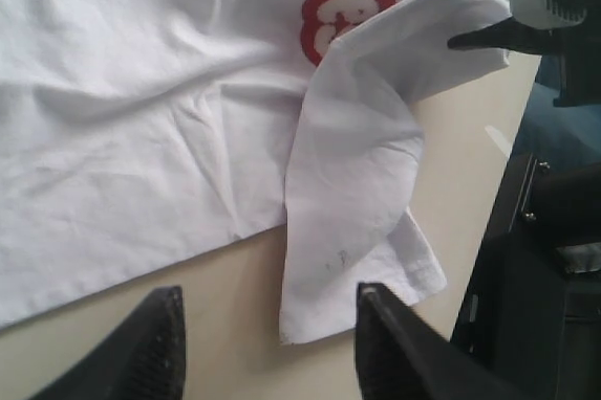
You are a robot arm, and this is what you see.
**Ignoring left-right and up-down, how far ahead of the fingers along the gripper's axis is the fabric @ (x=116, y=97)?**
Approximately 0.190 m.

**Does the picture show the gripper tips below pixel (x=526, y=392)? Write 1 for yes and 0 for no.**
0.

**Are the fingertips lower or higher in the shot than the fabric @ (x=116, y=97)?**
Lower.

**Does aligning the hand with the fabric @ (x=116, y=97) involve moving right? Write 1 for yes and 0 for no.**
0

